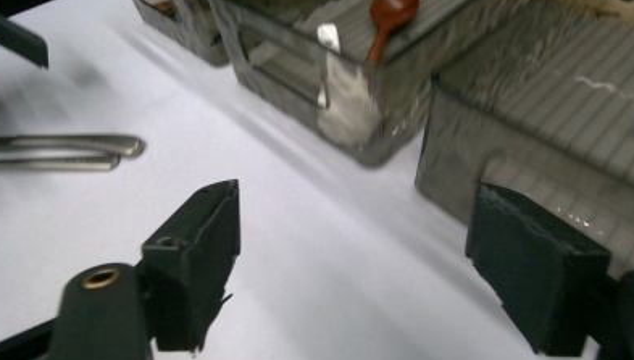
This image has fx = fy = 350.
**What depth would a depth sensor at the camera report for the spot at x=591, y=15 (centimetres)? Number only.**
28.7

**What depth would a depth sensor at the camera report for the spot at x=276, y=234 (centimetres)? Number only.**
19.9

**What depth would a depth sensor at the camera report for the spot at x=434, y=344 (centimetres)? Number only.**
15.6

**What depth would a depth sensor at the camera report for the spot at x=23, y=29 (centimetres)? Number only.**
26.5

**What depth would a depth sensor at the camera report for the spot at x=533, y=92 (centimetres)? Number only.**
24.0

